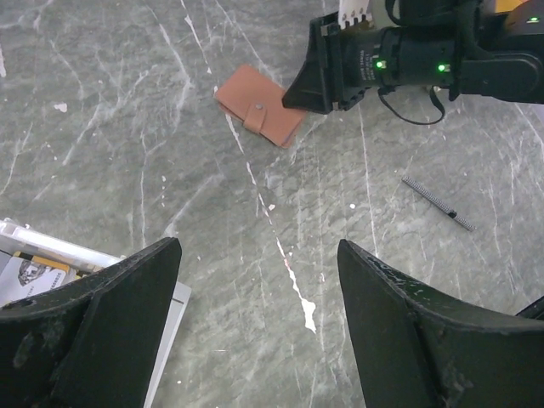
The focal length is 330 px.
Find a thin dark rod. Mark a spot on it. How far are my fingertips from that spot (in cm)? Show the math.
Where the fingertips would meet: pixel (273, 248), depth: about 14.9 cm
Thin dark rod: pixel (438, 204), depth: about 47.8 cm
Ahead = object depth - fingertip depth = 47.8 - 14.9 = 32.9 cm
Right of the fingertips: about 24.0 cm
Down from the fingertips: about -2.1 cm
Total distance = sqrt(ahead^2 + right^2 + down^2) = sqrt(32.9^2 + 24.0^2 + (-2.1)^2) = 40.8 cm
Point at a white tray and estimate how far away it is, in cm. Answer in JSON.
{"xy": [51, 246], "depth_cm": 25.0}
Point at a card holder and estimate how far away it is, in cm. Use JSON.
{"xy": [259, 116], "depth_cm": 41.7}
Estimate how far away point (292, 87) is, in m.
0.408
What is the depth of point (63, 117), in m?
0.360
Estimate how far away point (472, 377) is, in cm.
5.5
